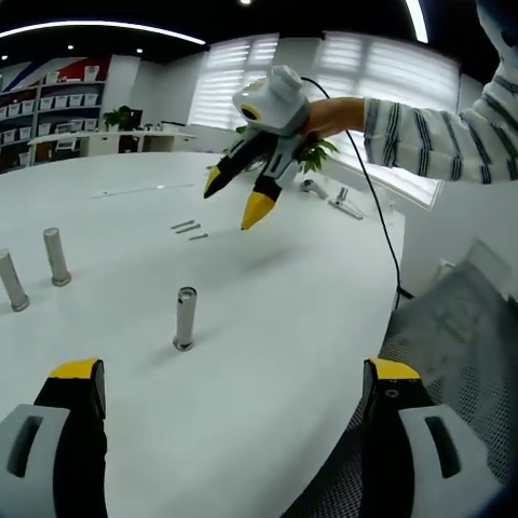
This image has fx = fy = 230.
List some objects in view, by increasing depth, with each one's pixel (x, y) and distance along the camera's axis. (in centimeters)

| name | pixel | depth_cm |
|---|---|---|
| silver metal cylinder | [182, 340] | 18.6 |
| silver metal cylinder | [60, 275] | 20.8 |
| white desk | [93, 144] | 213.9 |
| white storage bin | [75, 100] | 292.6 |

